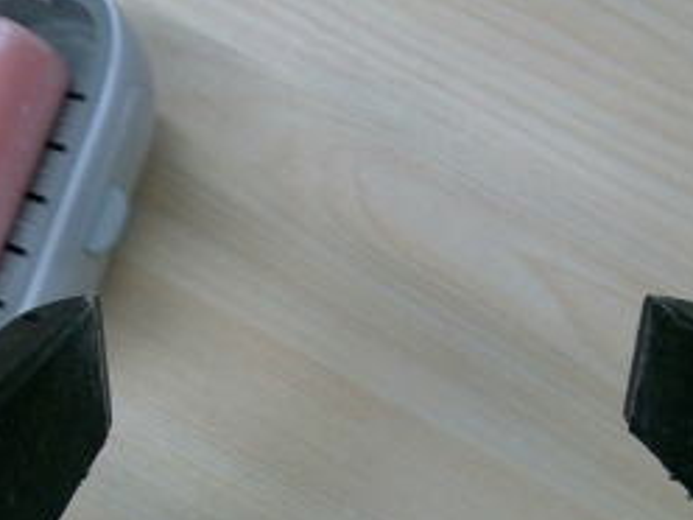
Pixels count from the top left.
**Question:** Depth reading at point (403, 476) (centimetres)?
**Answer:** Roughly 21.7 cm

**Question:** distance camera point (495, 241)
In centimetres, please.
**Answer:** Roughly 22.8 cm

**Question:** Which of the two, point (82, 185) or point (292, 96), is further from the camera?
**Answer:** Point (292, 96)

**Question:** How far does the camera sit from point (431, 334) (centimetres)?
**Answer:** Roughly 22.3 cm

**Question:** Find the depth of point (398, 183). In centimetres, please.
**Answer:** Roughly 22.8 cm

